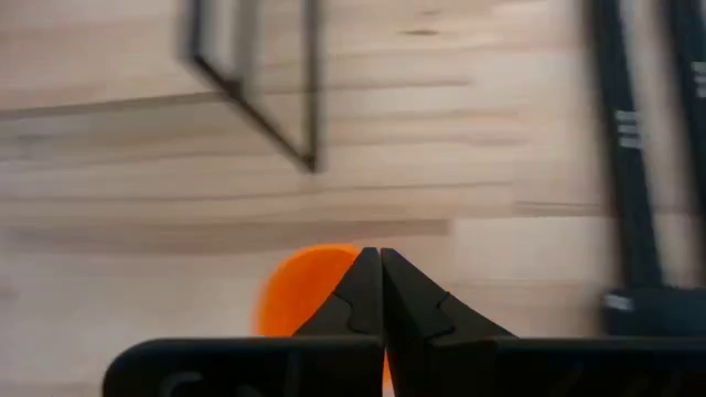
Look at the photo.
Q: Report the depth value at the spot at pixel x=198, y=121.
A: 33.9 cm
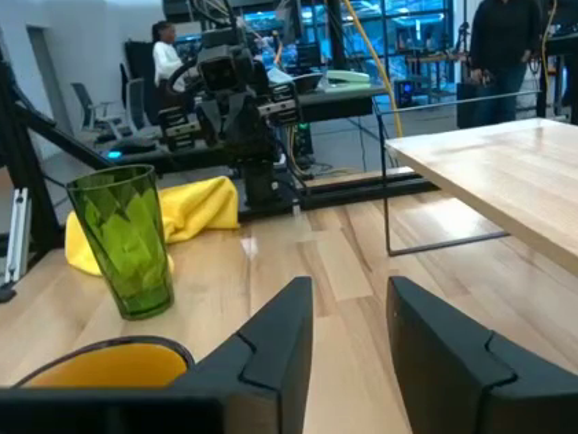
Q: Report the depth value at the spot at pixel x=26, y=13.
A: 475.2 cm
